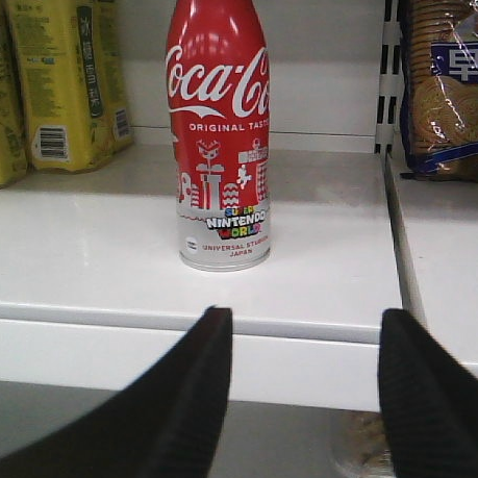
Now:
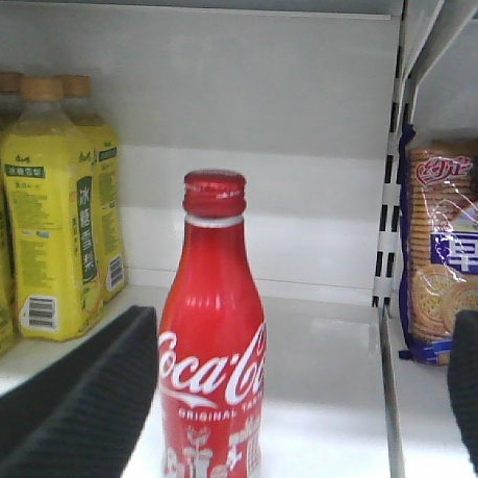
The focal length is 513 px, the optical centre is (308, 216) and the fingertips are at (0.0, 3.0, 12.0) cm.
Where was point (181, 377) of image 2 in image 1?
[189, 87]
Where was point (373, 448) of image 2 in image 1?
[375, 223]
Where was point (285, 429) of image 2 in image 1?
[292, 214]
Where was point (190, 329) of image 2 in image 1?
[195, 38]
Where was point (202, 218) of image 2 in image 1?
out of view
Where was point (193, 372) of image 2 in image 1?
[200, 79]
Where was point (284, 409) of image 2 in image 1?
[292, 204]
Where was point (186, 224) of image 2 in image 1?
out of view
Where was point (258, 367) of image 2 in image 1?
[262, 89]
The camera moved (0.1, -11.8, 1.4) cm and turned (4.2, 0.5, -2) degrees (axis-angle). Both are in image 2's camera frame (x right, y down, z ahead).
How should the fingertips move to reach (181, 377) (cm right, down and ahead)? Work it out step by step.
In image 1: (189, 87)
Lens distortion: small
Corrected for the turn = (189, 87) rotated by (-4.2, -0.5, 2) degrees = (190, 122)
Shift in y = 122 − 377 = -255 px
Pixels from centre = 122 − 216 = -94 px
Depth = (focal length × move down − pixels from centre × move ahead) / shift = (513 × (-11.8) − (-94) × 1.4) / (-255) = (-6053.4 − (-131.6)) / (-255) = -5921.8 / (-255) = 23.2 cm
Right of the camera = (x − centre x) × depth / focal length = (181 − 308) × 23.2 / 513 = -5.7 cm
Down from the camera = (y − centre y) × depth / focal length = (377 − 216) × 23.2 / 513 = 7.3 cm
Offset = (right, down, depth) − fingertips = (-5.7, 7.3, 23.2) − (0.0, 3.0, 12.0) = (-5.7, 4.3, 11.2) cm
If I closed now, would that point be between the fingertips? no
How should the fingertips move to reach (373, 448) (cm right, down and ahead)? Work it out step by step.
In image 1: (375, 223)
Lens distortion: small
Corrected for the turn = (375, 223) rotated by (-4.2, -0.5, 2) degrees = (370, 263)
Shift in y = 263 − 448 = -185 px
Pixels from centre = 263 − 216 = 47 px
Depth = (focal length × move down − pixels from centre × move ahead) / shift = (513 × (-11.8) − 47 × 1.4) / (-185) = (-6053.4 − 65.8) / (-185) = -6119.2 / (-185) = 33.1 cm
Right of the camera ≈ 4.1 cm
Down from the camera ≈ 14.8 cm
Offset = (right, down, depth) − fingertips = (4.1, 14.8, 33.1) − (0.0, 3.0, 12.0) = (4.1, 11.8, 21.1) cm
If I closed now, would that point be between the fingertips? no
